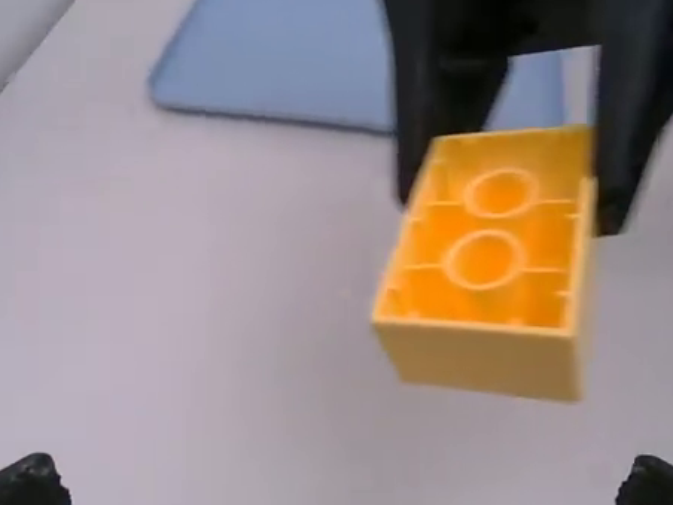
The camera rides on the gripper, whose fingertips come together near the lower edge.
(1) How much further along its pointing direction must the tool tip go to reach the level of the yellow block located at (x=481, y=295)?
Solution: 1.2cm
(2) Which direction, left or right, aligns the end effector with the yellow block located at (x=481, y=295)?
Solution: right
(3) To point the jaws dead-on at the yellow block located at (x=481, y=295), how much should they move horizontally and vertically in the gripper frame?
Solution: right by 2.3cm, up by 2.9cm
